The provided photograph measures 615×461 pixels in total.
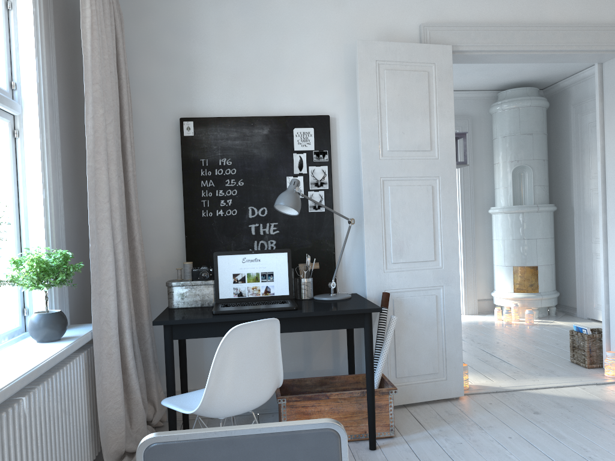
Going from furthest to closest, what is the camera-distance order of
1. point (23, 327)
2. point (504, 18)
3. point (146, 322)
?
point (504, 18) → point (146, 322) → point (23, 327)

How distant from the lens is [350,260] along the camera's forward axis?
3.52m

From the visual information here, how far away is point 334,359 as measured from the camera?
11.6 ft

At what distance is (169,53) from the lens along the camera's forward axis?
337 cm

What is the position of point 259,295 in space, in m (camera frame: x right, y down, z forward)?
(-0.28, 0.32, 3.08)

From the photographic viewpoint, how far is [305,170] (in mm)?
3420

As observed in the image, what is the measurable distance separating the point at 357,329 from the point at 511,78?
4.14 m

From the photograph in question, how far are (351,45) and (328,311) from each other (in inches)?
71.7

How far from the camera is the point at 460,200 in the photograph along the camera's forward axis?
6.70m

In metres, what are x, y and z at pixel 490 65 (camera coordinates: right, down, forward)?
(1.92, -1.84, 5.59)

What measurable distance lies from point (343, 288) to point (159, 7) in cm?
214

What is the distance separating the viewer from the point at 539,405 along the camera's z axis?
11.1 feet

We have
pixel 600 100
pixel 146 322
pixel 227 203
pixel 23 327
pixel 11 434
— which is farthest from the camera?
pixel 600 100

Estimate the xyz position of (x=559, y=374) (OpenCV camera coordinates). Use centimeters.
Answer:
(191, 102, 404)

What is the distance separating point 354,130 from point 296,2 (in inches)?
35.5

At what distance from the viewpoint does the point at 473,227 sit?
6.72 metres

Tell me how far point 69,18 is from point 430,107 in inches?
87.0

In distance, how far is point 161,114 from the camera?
337cm

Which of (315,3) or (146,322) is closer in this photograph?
(146,322)

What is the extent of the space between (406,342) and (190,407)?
63.8 inches

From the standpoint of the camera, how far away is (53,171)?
253 centimetres

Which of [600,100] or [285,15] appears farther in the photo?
[600,100]

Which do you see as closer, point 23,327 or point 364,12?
point 23,327
